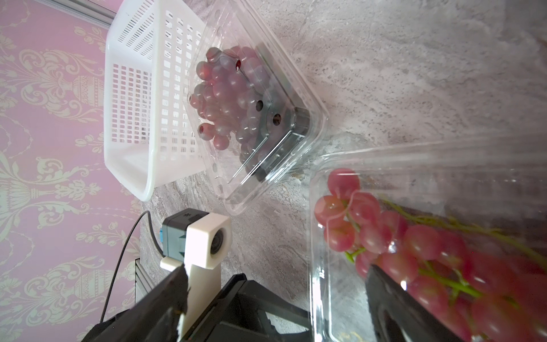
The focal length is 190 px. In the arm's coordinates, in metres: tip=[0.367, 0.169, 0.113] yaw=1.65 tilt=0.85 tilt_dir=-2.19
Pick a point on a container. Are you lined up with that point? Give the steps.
Container: at (468, 188)
Where the gripper would land if lowered vertically: (351, 232)
Error right in the image ≈ 0.075 m
Error up in the image ≈ 0.040 m
Image right, in the arm's axes = (cos(yaw), sin(yaw)) = (cos(1.65), sin(1.65)) = (-0.079, 0.997)
Image up, in the arm's axes = (-sin(yaw), cos(yaw)) = (-0.997, -0.079)
Move = error right × image right + error up × image up = 0.075 × (-0.079, 0.997) + 0.040 × (-0.997, -0.079) = (-0.046, 0.072) m
New position = tip + move = (0.367, 0.169) + (-0.046, 0.072) = (0.321, 0.241) m
Length of the move = √((-0.046)² + 0.072²) = 0.085 m
Lined up (within 0.02 m)? 0.085 ≥ 0.02, so no
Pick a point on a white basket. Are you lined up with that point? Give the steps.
White basket: at (154, 32)
Where the gripper would land if lowered vertically: (351, 232)
Error right in the image ≈ -0.168 m
Error up in the image ≈ 0.191 m
Image right, in the arm's axes = (cos(yaw), sin(yaw)) = (cos(1.65), sin(1.65)) = (-0.079, 0.997)
Image up, in the arm's axes = (-sin(yaw), cos(yaw)) = (-0.997, -0.079)
Move = error right × image right + error up × image up = -0.168 × (-0.079, 0.997) + 0.191 × (-0.997, -0.079) = (-0.177, -0.183) m
New position = tip + move = (0.367, 0.169) + (-0.177, -0.183) = (0.190, -0.014) m
Length of the move = √((-0.177)² + (-0.183)²) = 0.255 m
Lined up (within 0.02 m)? 0.255 ≥ 0.02, so no
